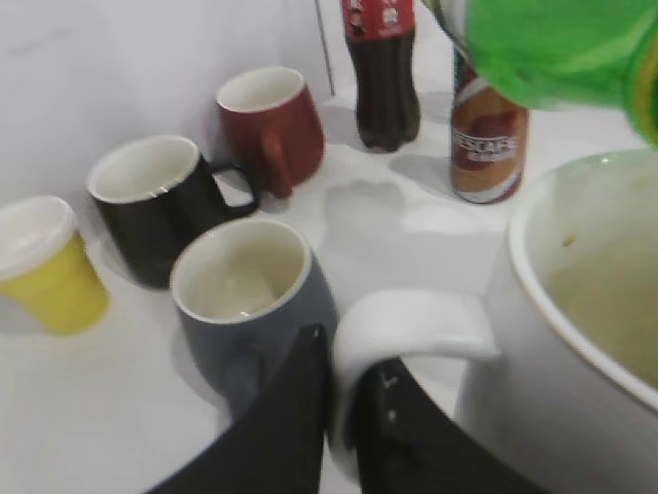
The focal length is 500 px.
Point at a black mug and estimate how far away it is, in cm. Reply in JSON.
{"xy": [155, 201], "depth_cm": 34.4}
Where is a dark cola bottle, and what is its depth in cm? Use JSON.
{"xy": [382, 71], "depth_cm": 42.7}
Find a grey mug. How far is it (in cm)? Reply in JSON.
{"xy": [247, 300], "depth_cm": 33.4}
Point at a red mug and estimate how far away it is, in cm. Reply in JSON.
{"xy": [272, 124], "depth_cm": 41.0}
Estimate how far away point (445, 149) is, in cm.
46.8
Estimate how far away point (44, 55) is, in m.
0.375
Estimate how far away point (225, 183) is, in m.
0.481
